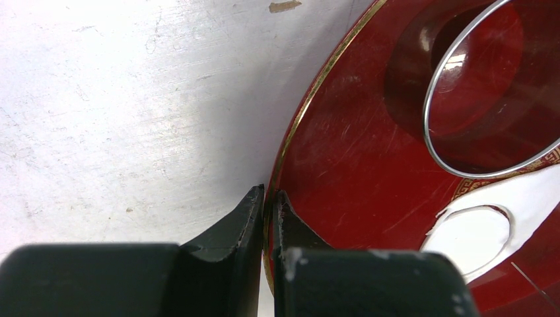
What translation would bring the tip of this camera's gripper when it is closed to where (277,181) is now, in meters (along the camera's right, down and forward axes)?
(0.004, -0.009, -0.027)

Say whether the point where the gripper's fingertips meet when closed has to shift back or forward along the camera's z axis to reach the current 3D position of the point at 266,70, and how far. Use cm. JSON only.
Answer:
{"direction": "back", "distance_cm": 2.7}

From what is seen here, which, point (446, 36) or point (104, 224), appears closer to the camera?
point (446, 36)

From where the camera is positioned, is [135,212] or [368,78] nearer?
[368,78]

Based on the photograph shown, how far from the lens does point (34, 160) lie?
0.128 metres

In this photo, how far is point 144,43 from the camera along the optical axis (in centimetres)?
11.1

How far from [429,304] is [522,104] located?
13.5cm

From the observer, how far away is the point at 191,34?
0.366 feet

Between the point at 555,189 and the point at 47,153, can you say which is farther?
the point at 555,189

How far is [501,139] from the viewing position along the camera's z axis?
125mm

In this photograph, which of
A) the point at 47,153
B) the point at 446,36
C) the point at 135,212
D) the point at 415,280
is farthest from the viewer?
the point at 135,212

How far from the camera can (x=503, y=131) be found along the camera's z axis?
0.126m

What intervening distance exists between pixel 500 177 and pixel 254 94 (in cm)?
14.8

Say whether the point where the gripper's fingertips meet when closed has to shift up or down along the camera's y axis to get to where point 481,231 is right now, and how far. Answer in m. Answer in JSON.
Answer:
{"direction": "down", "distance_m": 0.028}

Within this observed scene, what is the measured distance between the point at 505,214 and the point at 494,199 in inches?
0.76

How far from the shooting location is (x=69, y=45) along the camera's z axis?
0.353ft

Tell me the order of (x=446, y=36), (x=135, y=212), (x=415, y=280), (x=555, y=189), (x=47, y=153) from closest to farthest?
(x=415, y=280) < (x=446, y=36) < (x=47, y=153) < (x=135, y=212) < (x=555, y=189)

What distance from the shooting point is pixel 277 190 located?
13.0 centimetres

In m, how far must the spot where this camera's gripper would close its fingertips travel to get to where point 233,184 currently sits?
0.019

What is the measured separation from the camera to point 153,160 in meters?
0.137

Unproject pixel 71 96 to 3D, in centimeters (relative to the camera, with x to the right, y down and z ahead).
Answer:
(-8.6, -2.7, 11.7)

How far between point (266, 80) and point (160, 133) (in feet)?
0.177

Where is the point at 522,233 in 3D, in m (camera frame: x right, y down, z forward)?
(0.164, 0.048, 0.190)

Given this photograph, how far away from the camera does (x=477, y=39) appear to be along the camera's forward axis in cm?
12.0

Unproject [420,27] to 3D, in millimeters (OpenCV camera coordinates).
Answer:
(56, -53, 111)

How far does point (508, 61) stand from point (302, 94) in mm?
91

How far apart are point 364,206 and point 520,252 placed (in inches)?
5.36
